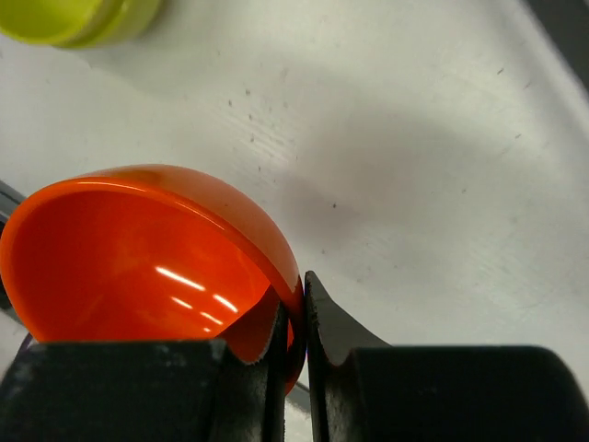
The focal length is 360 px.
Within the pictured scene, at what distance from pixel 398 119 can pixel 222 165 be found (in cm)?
12.6

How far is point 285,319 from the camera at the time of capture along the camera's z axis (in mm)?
100

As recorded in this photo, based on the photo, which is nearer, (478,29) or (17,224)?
(17,224)

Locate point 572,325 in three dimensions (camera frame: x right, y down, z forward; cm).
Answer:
(16.6, 6.0, 21.9)

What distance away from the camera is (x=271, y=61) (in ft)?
0.755

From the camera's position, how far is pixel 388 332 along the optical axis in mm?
259

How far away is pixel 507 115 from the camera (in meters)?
0.199

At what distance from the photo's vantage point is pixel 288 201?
25.5cm

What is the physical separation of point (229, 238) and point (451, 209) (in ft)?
0.542

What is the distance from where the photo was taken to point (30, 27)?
20.7 cm

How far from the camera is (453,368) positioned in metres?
0.032

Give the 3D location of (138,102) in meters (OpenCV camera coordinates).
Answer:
(-0.123, -0.093, 0.269)

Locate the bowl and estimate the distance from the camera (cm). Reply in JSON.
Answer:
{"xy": [148, 259], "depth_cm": 16.8}

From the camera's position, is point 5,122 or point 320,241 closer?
point 320,241

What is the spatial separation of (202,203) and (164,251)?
7.7 centimetres

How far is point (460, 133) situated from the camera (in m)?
0.209

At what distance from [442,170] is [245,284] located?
136 millimetres
